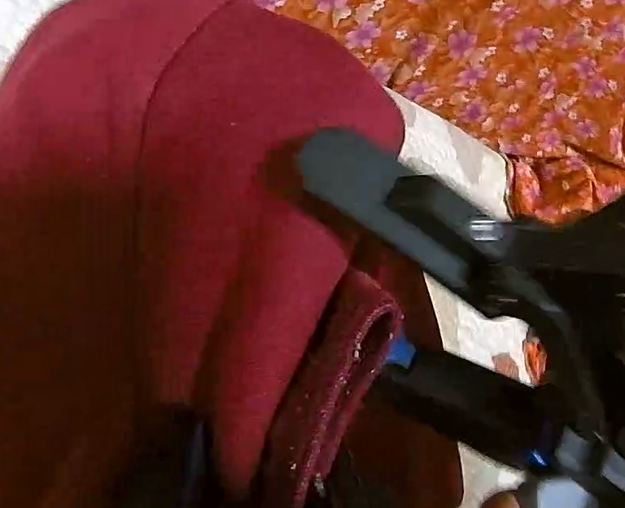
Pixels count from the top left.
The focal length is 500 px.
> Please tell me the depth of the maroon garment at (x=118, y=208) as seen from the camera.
12.1 cm.
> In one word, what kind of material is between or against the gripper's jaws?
Fabric
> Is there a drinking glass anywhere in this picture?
No, there is no drinking glass in view.
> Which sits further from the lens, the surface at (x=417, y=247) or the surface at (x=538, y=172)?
The surface at (x=538, y=172).
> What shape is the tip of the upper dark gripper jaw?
The tip of the upper jaw is rounded.
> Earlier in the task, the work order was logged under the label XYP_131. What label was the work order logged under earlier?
XYP_131
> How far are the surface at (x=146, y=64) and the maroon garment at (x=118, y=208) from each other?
4.3 cm.
